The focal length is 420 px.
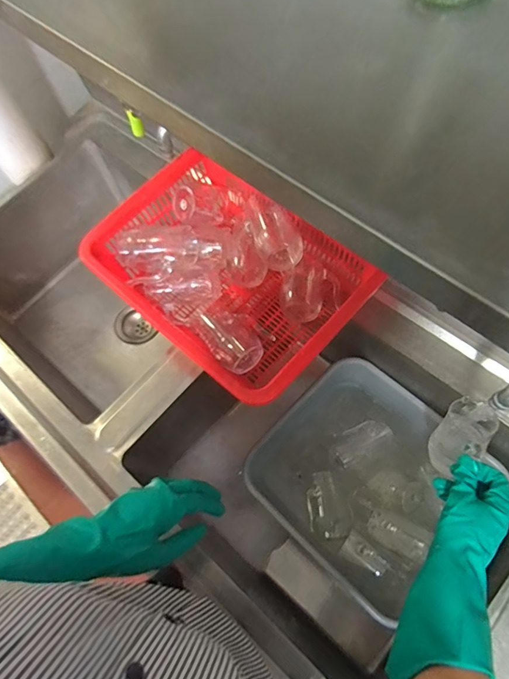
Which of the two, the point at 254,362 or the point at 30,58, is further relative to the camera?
the point at 30,58

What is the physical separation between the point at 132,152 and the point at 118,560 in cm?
85.0

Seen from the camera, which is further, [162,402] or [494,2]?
[162,402]

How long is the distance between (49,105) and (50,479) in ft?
4.163

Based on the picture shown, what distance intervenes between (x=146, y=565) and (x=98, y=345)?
2.374 ft

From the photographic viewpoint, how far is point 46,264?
3.730 feet

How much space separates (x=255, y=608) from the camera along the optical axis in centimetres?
55.1

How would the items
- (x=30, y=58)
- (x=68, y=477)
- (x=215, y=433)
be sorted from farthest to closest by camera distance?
(x=30, y=58) → (x=215, y=433) → (x=68, y=477)

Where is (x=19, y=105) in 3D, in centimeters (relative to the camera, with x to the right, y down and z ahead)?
(-57.1, -56.6, 108.3)

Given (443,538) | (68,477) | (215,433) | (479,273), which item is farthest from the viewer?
(215,433)

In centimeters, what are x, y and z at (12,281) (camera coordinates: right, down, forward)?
(-60.6, -14.2, 109.3)

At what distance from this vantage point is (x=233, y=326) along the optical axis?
0.659m

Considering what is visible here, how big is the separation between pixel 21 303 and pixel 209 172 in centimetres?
66.0

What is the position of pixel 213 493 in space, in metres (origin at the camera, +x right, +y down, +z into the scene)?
(-0.051, 0.193, 0.521)

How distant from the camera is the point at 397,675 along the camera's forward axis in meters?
0.386

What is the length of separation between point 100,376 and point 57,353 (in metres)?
0.129

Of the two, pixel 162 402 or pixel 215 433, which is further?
pixel 215 433

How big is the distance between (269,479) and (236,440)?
137 millimetres

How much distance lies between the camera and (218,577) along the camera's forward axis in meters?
0.566

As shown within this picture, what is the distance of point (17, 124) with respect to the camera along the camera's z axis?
106.2cm

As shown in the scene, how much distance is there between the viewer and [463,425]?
587 millimetres

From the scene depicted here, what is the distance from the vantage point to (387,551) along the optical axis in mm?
707

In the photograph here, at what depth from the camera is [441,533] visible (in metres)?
0.470
